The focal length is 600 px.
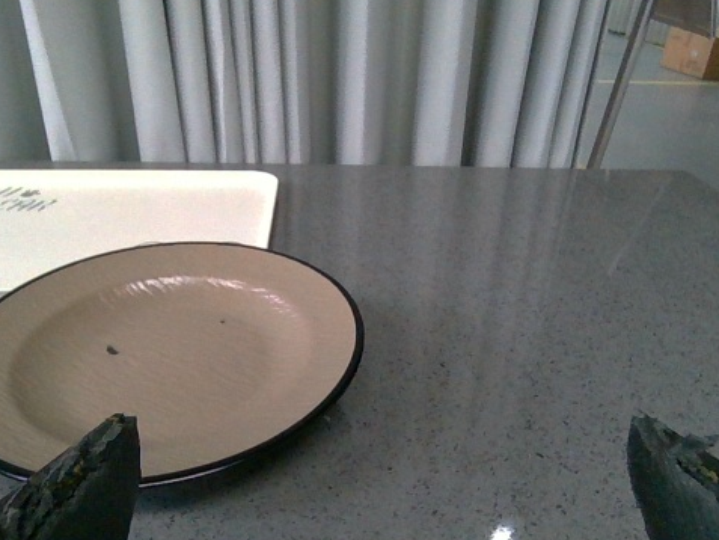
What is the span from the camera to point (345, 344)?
326 millimetres

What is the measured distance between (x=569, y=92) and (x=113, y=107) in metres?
0.548

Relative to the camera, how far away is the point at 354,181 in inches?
27.03

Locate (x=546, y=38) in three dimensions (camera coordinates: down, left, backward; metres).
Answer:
(-0.260, -0.209, -0.699)

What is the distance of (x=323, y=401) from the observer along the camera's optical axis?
282 mm

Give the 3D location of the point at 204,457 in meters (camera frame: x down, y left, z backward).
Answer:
(0.083, 0.068, -0.257)

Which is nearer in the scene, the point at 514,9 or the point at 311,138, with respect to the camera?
the point at 514,9

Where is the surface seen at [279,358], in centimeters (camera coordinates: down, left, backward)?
(5.2, 4.7, -34.9)

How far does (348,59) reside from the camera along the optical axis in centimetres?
70.7

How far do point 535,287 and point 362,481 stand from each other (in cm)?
25.4

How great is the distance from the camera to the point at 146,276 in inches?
15.68

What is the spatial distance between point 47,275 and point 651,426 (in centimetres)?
37.0

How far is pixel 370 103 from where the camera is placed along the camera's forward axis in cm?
72.4

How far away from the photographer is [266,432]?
271 mm

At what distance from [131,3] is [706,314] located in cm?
62.8

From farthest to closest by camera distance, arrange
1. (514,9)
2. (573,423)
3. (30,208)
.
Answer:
(514,9) > (30,208) > (573,423)

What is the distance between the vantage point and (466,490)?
0.296 meters

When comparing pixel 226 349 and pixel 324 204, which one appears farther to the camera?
pixel 324 204

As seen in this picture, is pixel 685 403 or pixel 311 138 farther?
pixel 311 138

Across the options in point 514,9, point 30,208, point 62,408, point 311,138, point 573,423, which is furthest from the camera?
point 311,138

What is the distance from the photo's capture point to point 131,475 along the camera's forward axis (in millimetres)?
93

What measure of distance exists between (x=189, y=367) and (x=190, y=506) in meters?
0.092

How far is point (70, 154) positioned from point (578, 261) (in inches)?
23.14
